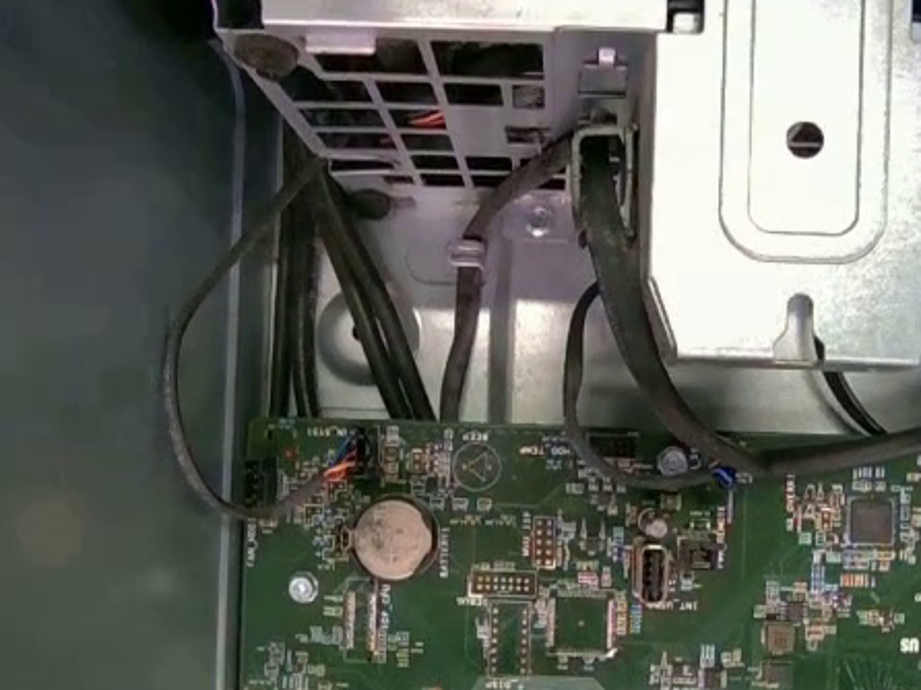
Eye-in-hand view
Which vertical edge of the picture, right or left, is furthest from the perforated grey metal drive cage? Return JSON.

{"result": "left"}

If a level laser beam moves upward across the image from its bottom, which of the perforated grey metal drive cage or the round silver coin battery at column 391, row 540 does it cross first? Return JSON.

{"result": "the round silver coin battery"}

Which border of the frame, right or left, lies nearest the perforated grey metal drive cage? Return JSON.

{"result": "right"}

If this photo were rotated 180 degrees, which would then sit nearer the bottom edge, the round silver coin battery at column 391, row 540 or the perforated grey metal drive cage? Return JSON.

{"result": "the perforated grey metal drive cage"}

